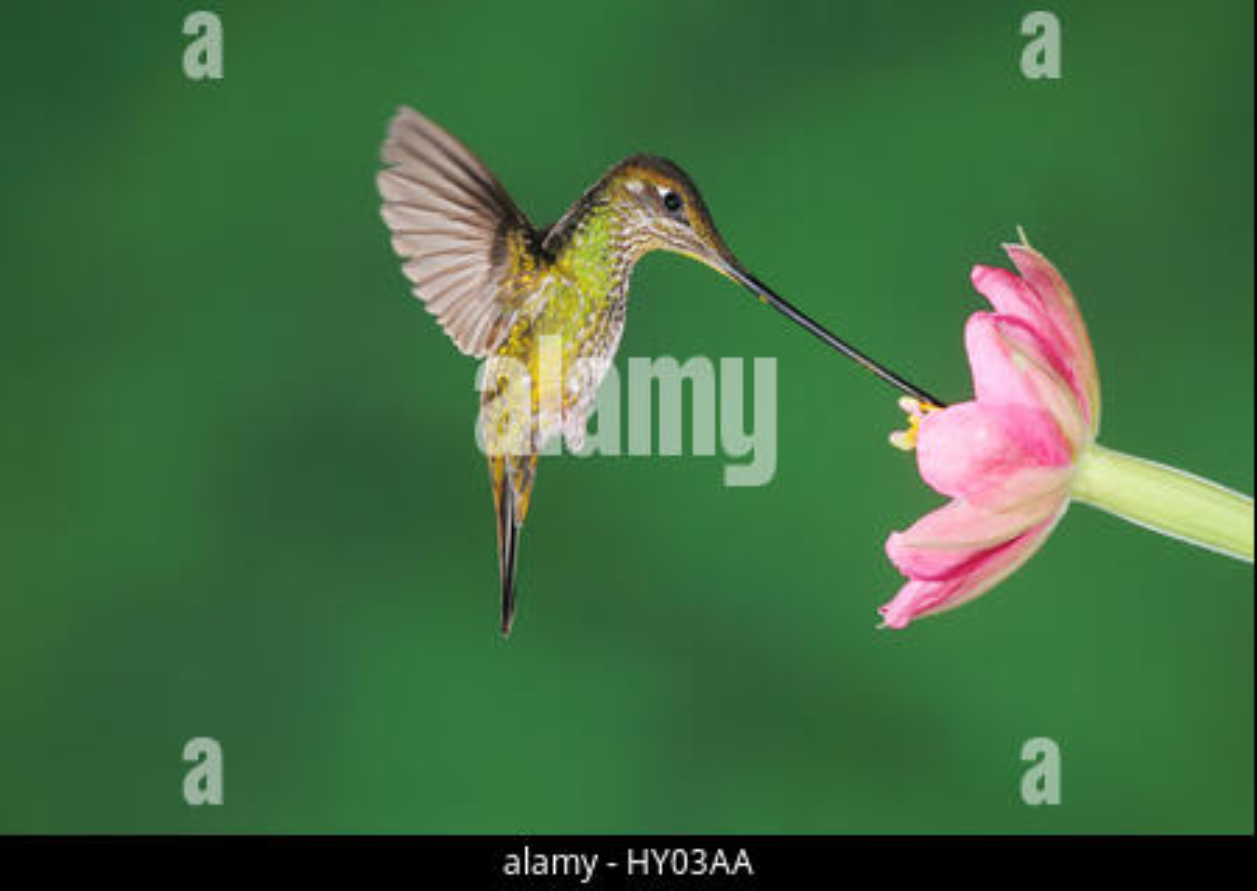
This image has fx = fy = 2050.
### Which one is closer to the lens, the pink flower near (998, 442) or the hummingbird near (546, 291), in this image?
the pink flower

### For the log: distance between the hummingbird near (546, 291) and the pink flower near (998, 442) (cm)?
16.5 cm

